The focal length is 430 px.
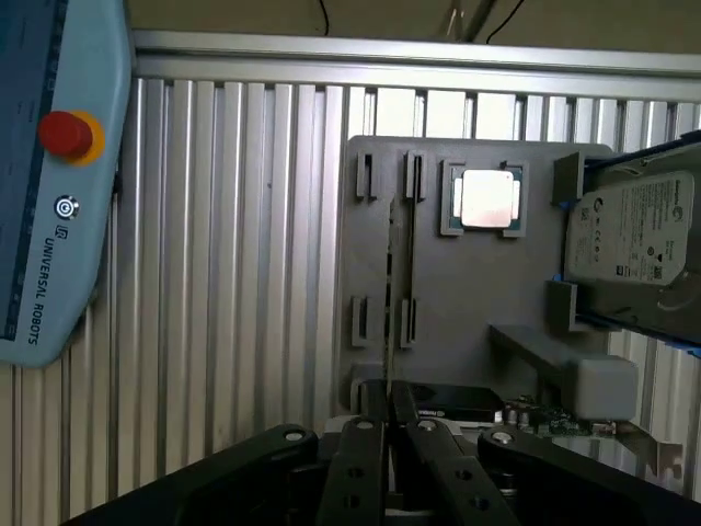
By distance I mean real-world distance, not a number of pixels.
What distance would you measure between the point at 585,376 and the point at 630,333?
0.19 m

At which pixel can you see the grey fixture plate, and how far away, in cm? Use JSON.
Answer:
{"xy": [471, 297], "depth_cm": 33.7}

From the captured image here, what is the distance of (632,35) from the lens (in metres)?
1.14

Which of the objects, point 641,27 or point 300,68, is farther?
point 641,27

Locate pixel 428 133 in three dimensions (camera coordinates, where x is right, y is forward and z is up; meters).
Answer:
(0.062, 0.338, 0.106)

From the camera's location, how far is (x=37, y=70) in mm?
296

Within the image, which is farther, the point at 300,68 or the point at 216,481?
the point at 300,68

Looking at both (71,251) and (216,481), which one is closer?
(216,481)

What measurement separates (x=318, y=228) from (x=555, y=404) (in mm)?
225

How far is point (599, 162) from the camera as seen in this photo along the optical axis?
0.29m

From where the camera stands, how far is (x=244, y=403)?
350mm

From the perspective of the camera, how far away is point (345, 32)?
3.761ft

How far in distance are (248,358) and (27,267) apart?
17.2cm

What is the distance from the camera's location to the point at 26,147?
30.0 centimetres

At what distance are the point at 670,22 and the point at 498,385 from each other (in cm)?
132.0

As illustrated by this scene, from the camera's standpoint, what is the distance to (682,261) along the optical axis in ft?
0.71

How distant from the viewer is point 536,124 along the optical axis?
1.111 feet

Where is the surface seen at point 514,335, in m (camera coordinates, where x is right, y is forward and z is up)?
(0.115, 0.299, -0.047)

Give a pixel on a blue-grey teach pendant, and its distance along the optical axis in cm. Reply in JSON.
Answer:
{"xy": [55, 164], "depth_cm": 30.0}
